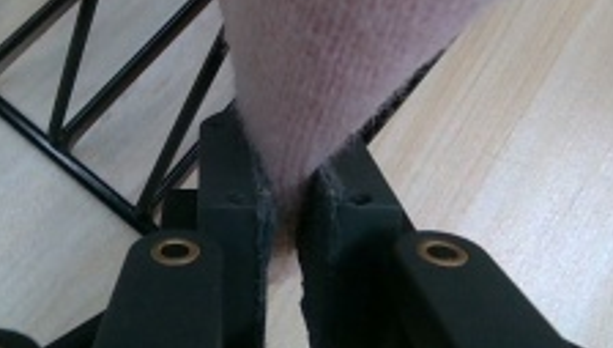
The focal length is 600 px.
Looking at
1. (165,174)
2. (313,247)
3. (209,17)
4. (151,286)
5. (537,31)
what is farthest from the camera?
(537,31)

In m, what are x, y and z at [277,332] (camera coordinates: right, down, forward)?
(-0.008, 0.042, 0.161)

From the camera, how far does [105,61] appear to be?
170mm

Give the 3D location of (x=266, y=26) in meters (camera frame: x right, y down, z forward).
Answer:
(-0.005, -0.018, 0.072)

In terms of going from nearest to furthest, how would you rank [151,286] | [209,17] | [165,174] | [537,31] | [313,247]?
[151,286] < [313,247] < [165,174] < [209,17] < [537,31]

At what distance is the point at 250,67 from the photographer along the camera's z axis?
79mm

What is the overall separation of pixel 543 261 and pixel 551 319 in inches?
0.62

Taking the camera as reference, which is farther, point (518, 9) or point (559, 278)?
point (518, 9)

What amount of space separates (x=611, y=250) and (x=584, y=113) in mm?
43

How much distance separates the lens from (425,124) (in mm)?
188

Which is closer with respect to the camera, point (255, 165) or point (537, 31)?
point (255, 165)

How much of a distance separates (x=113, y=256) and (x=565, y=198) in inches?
5.24

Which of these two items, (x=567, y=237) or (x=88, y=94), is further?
(x=567, y=237)

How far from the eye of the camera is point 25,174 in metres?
0.16

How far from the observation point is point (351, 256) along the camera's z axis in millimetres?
80

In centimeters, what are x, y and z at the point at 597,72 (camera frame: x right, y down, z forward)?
(9.4, -3.4, 20.7)

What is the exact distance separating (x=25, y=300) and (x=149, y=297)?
103 mm

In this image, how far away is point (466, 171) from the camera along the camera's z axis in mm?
186

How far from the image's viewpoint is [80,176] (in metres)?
0.16

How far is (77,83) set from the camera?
0.544ft

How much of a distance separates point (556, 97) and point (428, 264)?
0.482 ft

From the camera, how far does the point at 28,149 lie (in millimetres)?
158

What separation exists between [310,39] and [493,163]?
0.427 ft
